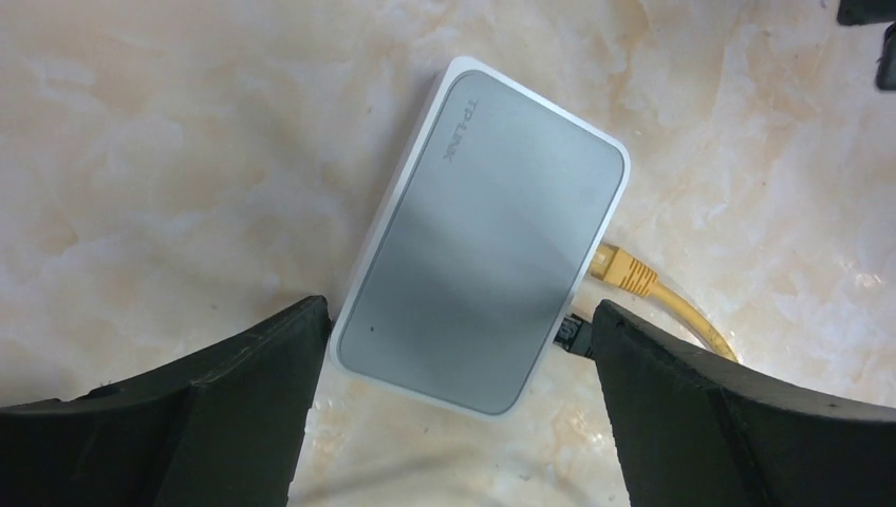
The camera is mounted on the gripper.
the switch at pixel x=491, y=264 est. width (mm) = 70
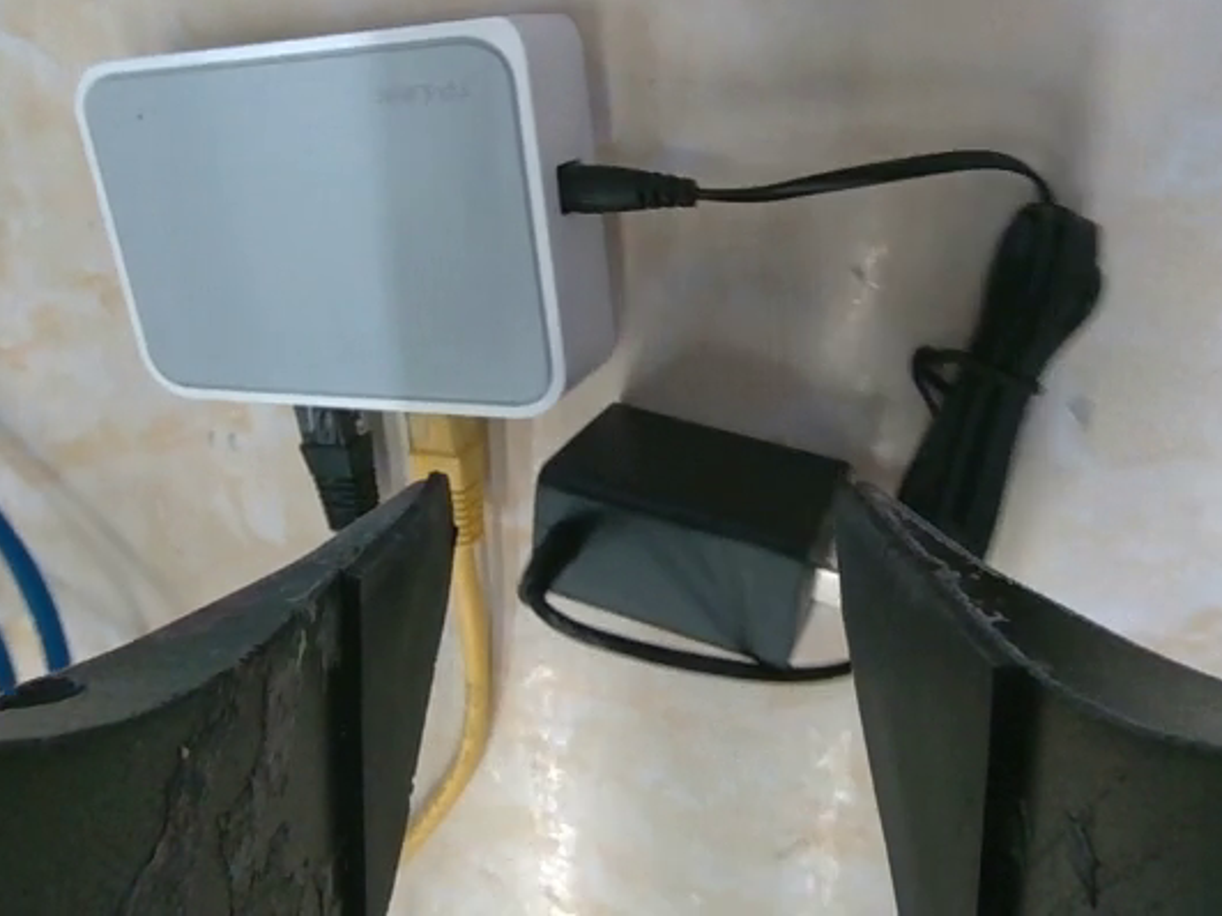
the white box at pixel x=337, y=203 est. width (mm) = 69
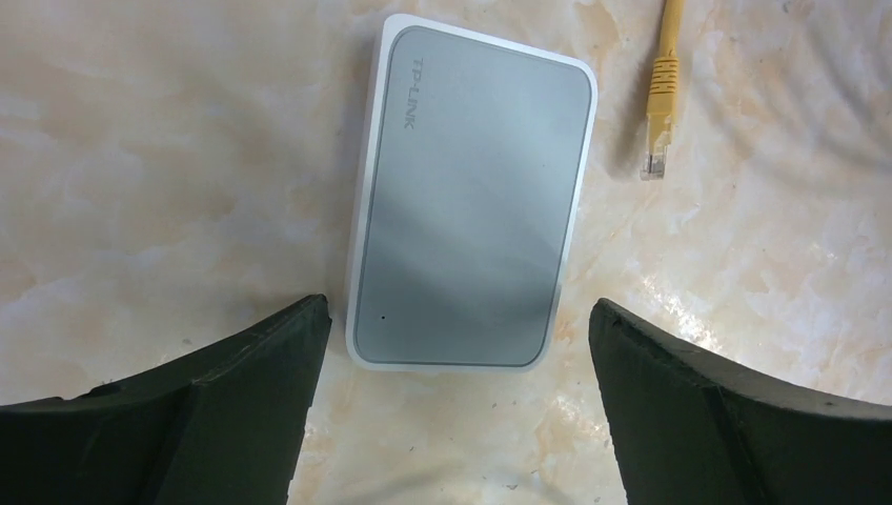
the grey-and-white TP-LINK switch at pixel x=468, y=200 est. width (mm) = 70
